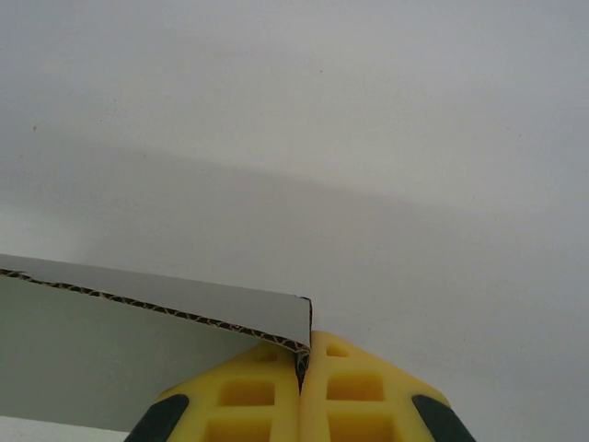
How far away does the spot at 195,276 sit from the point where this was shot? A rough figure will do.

214mm.

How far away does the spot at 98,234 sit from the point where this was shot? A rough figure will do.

224mm.

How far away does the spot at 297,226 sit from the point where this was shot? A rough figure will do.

226mm.

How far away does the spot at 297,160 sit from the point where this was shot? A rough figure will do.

245mm.

